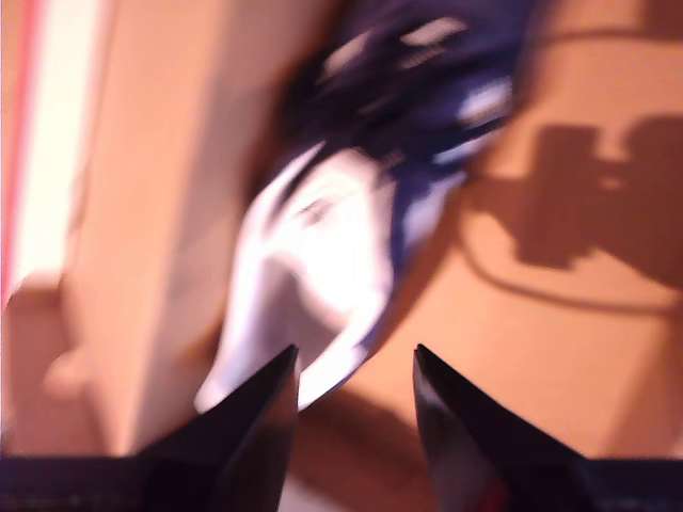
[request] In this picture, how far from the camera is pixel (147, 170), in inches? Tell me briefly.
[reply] The camera is 9.2 inches from pixel (147, 170).
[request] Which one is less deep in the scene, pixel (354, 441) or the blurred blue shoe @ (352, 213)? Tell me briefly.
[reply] Should be the blurred blue shoe @ (352, 213).
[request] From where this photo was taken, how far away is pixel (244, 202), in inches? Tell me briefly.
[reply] I'd estimate 9.2 inches.
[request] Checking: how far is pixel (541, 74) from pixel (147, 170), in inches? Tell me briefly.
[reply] ~7.9 inches
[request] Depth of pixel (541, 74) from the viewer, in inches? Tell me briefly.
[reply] 9.7 inches.
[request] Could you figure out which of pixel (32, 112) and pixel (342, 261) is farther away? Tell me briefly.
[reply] Pixel (32, 112), I'd say.
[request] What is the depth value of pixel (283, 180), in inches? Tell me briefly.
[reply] Approximately 8.5 inches.
